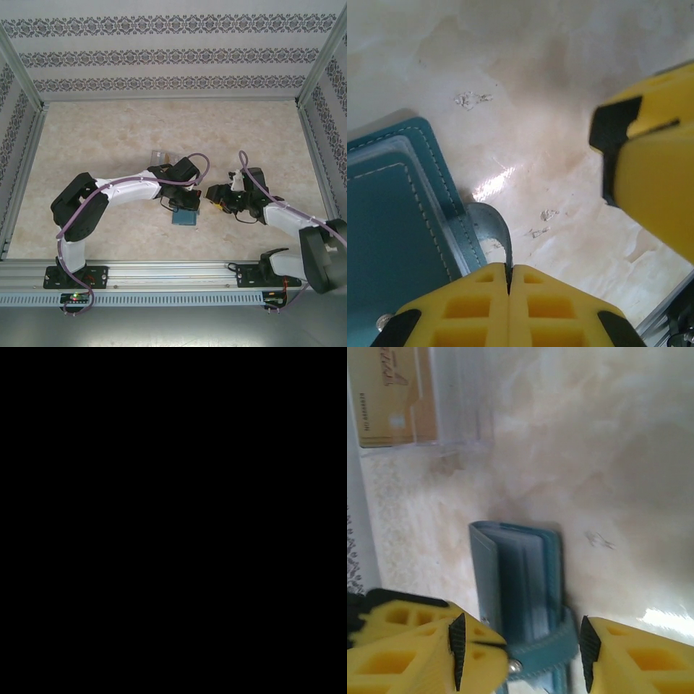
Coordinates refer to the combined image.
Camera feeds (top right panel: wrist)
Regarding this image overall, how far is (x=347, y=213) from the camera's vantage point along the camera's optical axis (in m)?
0.098

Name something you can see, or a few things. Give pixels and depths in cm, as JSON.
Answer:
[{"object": "card holder", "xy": [352, 217], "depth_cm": 9.9}]

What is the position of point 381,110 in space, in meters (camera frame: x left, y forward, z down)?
(0.049, 0.099, -0.023)

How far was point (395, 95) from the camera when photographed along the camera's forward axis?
0.327ft

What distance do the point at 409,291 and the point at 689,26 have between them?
212mm

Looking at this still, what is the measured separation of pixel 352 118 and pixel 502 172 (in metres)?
0.064

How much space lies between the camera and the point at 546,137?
0.139 metres

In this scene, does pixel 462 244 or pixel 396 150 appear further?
pixel 462 244

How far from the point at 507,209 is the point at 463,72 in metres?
0.065

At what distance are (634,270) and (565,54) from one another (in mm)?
158

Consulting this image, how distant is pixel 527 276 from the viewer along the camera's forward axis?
0.082m

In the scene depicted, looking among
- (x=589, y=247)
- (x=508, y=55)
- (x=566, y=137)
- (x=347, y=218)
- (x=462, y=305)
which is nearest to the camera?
(x=462, y=305)

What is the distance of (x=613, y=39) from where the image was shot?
14.7 cm

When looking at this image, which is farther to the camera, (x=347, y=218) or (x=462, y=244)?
(x=462, y=244)

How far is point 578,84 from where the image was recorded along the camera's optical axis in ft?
0.466

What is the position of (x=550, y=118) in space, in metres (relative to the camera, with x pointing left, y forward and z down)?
(-0.014, 0.138, -0.026)

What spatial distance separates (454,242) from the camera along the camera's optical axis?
12.2 cm

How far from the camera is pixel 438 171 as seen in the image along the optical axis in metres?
0.112
